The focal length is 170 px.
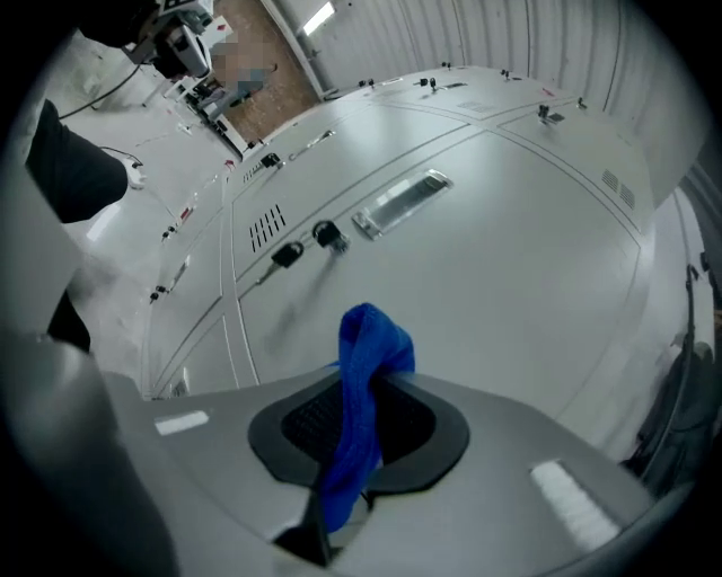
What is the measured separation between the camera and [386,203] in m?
0.161

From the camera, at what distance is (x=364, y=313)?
10.2 centimetres

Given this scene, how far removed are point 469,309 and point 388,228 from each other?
0.095 metres

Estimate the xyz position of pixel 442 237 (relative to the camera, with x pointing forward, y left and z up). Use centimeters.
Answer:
(13.0, -6.6, 4.0)

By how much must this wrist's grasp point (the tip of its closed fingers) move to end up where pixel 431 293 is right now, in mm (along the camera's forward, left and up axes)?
(12, -56, 47)

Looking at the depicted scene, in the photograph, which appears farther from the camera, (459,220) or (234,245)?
(234,245)

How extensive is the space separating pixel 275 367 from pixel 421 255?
15.9 cm

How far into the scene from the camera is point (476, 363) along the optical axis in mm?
93

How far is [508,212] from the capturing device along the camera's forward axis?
0.386 ft

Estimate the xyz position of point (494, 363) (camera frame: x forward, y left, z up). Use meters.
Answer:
(0.089, -0.086, -0.051)

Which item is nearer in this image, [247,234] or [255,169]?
[247,234]

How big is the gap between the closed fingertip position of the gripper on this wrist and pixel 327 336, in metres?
0.035

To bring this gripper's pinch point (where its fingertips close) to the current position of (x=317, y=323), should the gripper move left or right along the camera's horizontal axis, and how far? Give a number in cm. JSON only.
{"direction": "left", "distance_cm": 3.1}

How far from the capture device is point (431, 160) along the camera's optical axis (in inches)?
6.53

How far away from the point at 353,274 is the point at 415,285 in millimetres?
52

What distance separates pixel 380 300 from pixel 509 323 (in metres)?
0.094

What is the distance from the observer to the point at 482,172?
14.0 centimetres

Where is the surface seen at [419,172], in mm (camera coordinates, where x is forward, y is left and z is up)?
(163, -62, 125)

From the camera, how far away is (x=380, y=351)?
9.4cm

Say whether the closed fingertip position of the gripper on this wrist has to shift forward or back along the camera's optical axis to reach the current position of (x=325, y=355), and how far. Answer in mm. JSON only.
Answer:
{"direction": "forward", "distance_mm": 19}

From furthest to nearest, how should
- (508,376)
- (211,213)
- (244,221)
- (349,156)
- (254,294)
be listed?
(211,213) → (244,221) → (349,156) → (254,294) → (508,376)

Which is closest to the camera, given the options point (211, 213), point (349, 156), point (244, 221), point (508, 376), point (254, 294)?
point (508, 376)

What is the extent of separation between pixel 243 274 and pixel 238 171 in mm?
459

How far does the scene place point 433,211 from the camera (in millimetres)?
141

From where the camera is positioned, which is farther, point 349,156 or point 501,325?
point 349,156

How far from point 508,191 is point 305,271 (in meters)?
0.217

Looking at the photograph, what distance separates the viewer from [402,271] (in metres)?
0.131
